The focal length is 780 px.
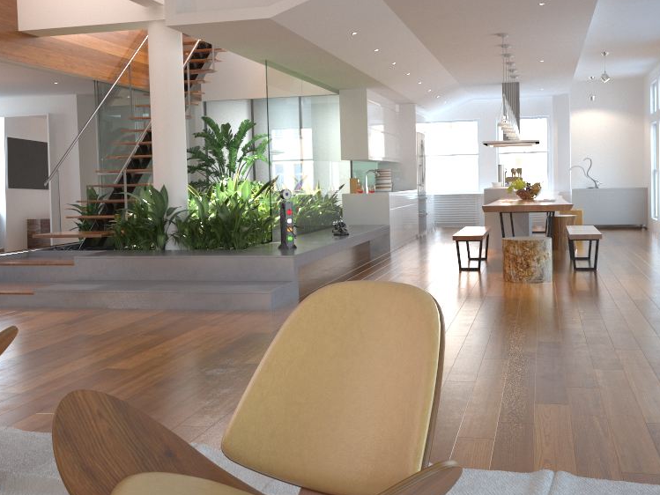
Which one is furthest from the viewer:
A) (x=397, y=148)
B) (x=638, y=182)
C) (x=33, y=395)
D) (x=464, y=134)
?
(x=464, y=134)

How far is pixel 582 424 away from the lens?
310cm

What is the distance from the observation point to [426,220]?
1406cm

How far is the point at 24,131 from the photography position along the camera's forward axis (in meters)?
11.5

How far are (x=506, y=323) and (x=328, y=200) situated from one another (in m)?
5.31

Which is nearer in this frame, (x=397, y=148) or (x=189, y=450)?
(x=189, y=450)

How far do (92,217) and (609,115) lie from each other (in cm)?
981

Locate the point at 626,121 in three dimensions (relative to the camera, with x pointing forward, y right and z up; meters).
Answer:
(14.10, 5.45, 2.32)

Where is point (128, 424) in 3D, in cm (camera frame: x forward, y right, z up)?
(183, -46, -40)

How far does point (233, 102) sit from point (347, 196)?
8.26 feet

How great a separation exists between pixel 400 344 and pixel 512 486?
0.95 meters

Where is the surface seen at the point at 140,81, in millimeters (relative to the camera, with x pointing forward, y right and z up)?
(10205, -2464, 2165)

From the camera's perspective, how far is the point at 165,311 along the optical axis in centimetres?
625

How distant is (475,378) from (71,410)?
8.20ft

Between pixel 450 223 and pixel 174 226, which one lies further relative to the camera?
pixel 450 223

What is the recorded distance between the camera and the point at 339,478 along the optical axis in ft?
5.84

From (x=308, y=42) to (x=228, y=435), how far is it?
5699mm

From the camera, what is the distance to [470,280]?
24.6 feet

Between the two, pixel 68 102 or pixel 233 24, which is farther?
pixel 68 102

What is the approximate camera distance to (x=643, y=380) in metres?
3.72

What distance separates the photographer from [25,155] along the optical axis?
455 inches

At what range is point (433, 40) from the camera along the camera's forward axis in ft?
28.0

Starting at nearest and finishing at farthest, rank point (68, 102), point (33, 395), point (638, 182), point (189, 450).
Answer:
point (189, 450), point (33, 395), point (68, 102), point (638, 182)
